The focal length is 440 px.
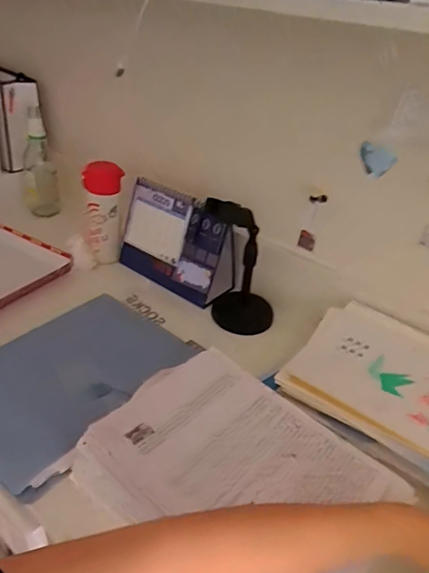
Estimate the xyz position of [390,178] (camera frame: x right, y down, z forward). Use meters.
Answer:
(0.253, -0.155, 0.642)

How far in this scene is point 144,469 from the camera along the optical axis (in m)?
0.446

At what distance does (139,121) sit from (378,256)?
63.0 centimetres

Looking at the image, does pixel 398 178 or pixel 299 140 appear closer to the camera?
pixel 398 178

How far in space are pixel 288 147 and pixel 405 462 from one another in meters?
0.776

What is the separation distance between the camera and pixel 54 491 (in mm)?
495

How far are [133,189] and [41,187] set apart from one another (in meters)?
0.312

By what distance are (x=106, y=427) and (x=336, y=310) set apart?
1.308 ft

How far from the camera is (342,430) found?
55.8 cm

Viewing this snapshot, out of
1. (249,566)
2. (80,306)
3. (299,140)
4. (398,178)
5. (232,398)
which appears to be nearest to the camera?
(249,566)

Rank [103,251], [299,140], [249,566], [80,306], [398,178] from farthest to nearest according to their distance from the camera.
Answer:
[299,140]
[103,251]
[80,306]
[398,178]
[249,566]

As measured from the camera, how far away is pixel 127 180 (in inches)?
32.83

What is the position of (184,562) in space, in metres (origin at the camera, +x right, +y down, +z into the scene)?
(-0.020, 0.183, 0.296)

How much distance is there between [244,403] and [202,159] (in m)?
0.757

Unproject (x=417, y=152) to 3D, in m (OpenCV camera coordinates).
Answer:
(0.274, -0.181, 0.602)

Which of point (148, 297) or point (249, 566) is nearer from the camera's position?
point (249, 566)

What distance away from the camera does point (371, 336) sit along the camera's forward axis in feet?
2.166

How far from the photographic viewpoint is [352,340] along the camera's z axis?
65.5cm

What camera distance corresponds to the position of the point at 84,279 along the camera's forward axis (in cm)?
84.6

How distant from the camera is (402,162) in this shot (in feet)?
2.025

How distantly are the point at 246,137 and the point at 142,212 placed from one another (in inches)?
14.50

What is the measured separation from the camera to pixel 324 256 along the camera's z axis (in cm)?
74.4

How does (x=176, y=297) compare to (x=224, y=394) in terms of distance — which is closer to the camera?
(x=224, y=394)
